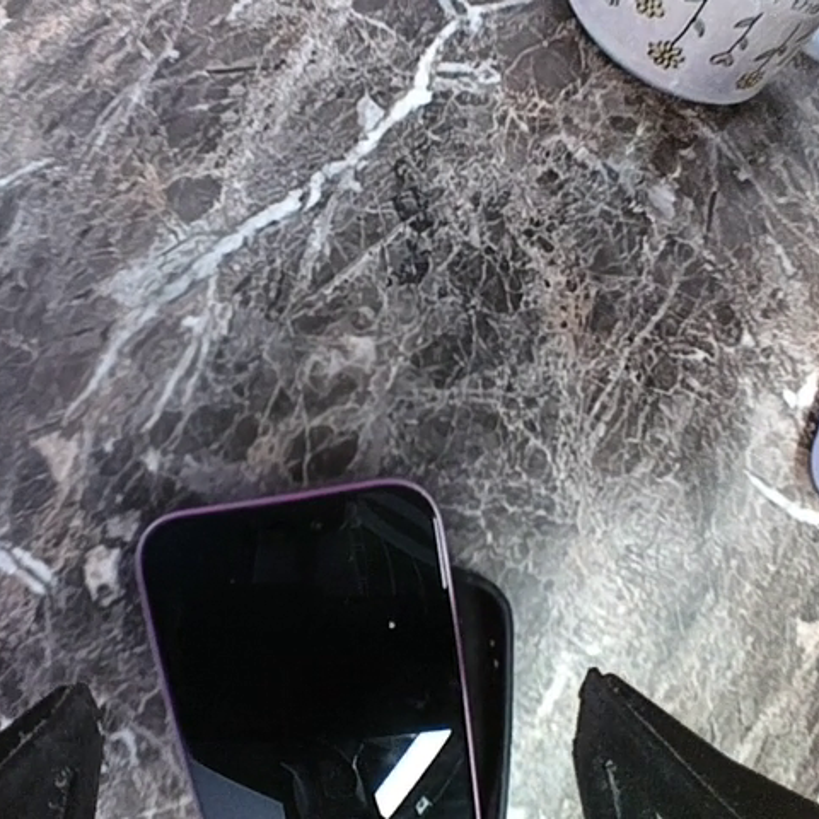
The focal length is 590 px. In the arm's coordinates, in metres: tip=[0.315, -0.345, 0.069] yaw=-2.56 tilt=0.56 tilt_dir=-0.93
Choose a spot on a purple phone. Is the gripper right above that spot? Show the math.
Purple phone: pixel (302, 609)
Spot straight below the gripper: (343, 669)
Error right in the picture ~ -0.009 m
Error up in the picture ~ 0.014 m
Picture right, in the arm's axes = (cos(yaw), sin(yaw)) = (cos(-2.56), sin(-2.56)) = (-0.836, -0.549)
Picture up, in the arm's axes = (-sin(yaw), cos(yaw)) = (0.549, -0.836)
Move = error right * picture right + error up * picture up = -0.009 * (-0.836, -0.549) + 0.014 * (0.549, -0.836) = (0.015, -0.007) m
Target = tip + move = (0.315, -0.345) + (0.015, -0.007) = (0.330, -0.352) m
Distance to move = sqrt(0.015**2 + (-0.007)**2) = 0.017 m
Lined up (within 0.02 m)? 0.017 < 0.02, so yes
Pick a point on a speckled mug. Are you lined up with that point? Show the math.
Speckled mug: pixel (698, 50)
Spot straight below the gripper: (343, 669)
Error right in the picture ~ 0.112 m
Error up in the picture ~ 0.165 m
Picture right, in the arm's axes = (cos(yaw), sin(yaw)) = (cos(-2.56), sin(-2.56)) = (-0.836, -0.549)
Picture up, in the arm's axes = (-sin(yaw), cos(yaw)) = (0.549, -0.836)
Move = error right * picture right + error up * picture up = 0.112 * (-0.836, -0.549) + 0.165 * (0.549, -0.836) = (-0.003, -0.199) m
Target = tip + move = (0.315, -0.345) + (-0.003, -0.199) = (0.312, -0.544) m
Distance to move = sqrt((-0.003)**2 + (-0.199)**2) = 0.199 m
Lined up (within 0.02 m)? 0.199 >= 0.02, so no
